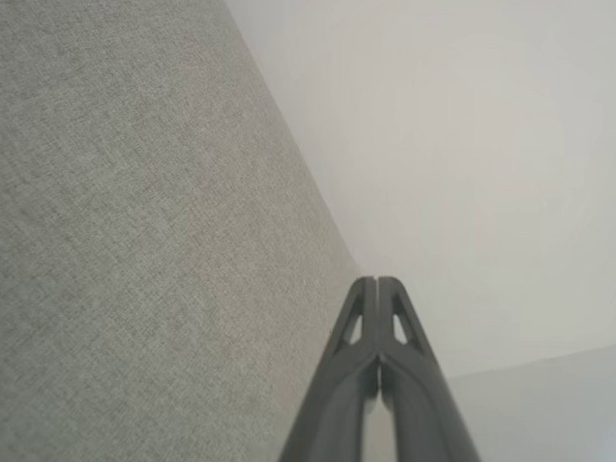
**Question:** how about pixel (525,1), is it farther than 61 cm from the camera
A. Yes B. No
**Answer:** B

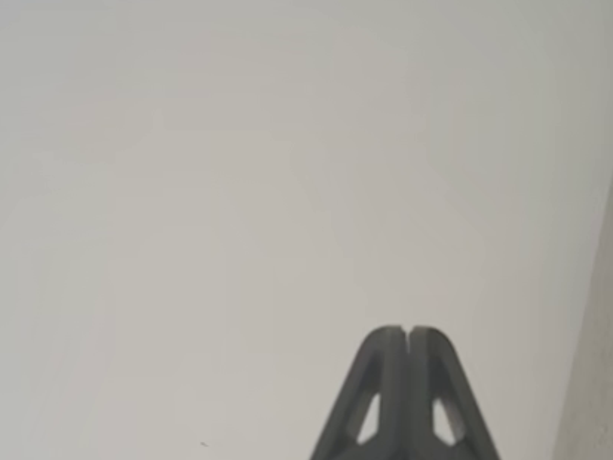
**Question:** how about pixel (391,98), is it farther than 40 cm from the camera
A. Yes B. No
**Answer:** A

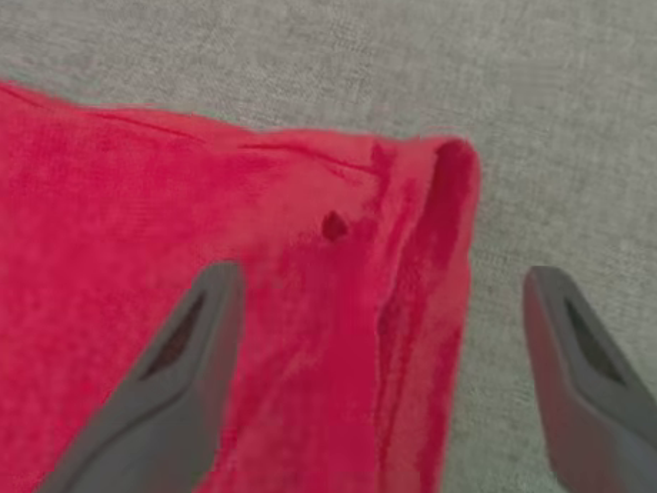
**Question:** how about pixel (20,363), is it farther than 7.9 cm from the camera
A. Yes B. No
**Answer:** A

